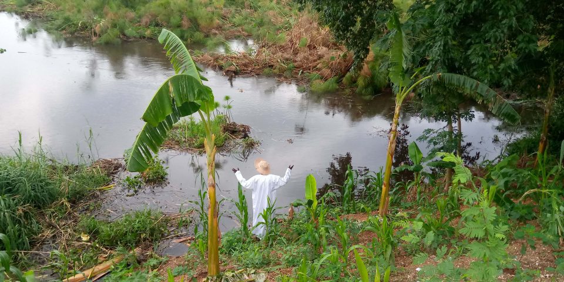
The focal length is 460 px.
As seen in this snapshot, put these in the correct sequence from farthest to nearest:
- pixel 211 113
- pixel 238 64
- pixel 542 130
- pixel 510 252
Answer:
pixel 238 64, pixel 211 113, pixel 542 130, pixel 510 252

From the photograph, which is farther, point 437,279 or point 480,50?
point 480,50

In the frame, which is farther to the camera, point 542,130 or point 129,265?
point 542,130

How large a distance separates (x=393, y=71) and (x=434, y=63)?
2.21 feet

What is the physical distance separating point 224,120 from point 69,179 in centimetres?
358

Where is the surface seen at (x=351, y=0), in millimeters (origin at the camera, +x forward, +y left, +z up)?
(7750, -1166, 2357)

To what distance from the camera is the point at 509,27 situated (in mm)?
5516

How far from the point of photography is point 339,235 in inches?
220

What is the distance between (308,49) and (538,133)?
8.37 meters

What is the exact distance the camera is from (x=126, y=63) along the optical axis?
1499 centimetres

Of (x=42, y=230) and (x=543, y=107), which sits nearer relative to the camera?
(x=42, y=230)

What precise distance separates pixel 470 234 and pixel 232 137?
637cm

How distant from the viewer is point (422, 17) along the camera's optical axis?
19.9 ft

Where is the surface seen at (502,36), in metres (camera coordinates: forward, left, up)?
(5.41, -2.58, 1.22)

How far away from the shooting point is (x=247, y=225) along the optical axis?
21.0ft

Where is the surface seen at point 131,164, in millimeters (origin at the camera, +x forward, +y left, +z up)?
(4410, 1436, -227)

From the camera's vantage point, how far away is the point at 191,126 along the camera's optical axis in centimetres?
953

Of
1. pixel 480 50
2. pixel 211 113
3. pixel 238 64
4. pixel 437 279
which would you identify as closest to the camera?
pixel 437 279

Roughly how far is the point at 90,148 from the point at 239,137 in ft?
9.54

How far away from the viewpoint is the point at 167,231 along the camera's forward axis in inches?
253

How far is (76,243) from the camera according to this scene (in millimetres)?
6004

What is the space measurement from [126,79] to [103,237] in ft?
27.0

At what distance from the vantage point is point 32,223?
245 inches
